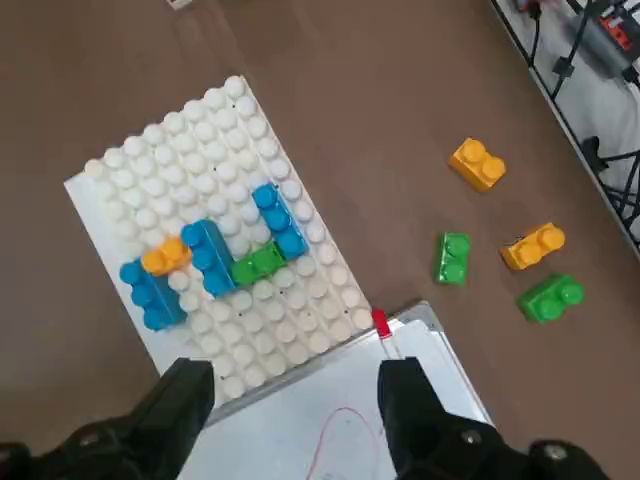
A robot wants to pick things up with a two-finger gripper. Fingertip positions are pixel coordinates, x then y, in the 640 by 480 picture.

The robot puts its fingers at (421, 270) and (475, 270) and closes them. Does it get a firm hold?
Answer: Yes

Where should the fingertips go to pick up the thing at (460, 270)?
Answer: [[430, 255], [469, 260]]

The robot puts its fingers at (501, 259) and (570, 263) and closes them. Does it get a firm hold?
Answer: No

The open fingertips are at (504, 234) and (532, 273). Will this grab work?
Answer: Yes

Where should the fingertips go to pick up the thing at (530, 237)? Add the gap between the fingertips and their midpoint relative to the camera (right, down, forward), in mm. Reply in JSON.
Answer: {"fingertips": [[518, 223], [540, 268]], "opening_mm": 63, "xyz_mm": [263, 3, 490]}

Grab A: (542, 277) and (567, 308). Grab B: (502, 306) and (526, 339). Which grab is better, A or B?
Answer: A

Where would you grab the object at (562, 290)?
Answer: [[537, 273], [560, 322]]

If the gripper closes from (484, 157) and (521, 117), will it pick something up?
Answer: No

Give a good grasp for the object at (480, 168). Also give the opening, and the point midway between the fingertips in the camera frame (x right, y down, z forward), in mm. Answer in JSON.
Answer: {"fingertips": [[455, 180], [496, 150]], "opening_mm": 65, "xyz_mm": [197, -101, 497]}

